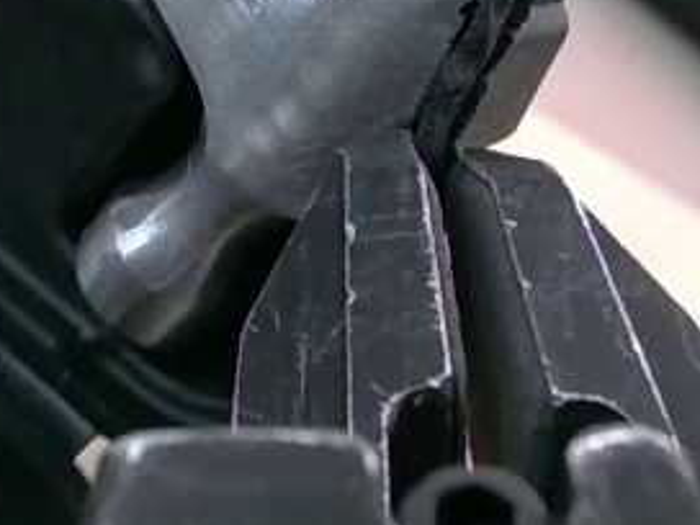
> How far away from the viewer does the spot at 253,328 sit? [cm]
6 cm
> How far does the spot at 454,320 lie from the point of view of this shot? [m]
0.06 m
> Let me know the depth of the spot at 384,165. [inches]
3 in
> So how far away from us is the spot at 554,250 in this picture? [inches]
3 in
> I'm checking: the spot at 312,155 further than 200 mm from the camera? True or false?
False
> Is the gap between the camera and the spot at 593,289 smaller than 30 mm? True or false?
False
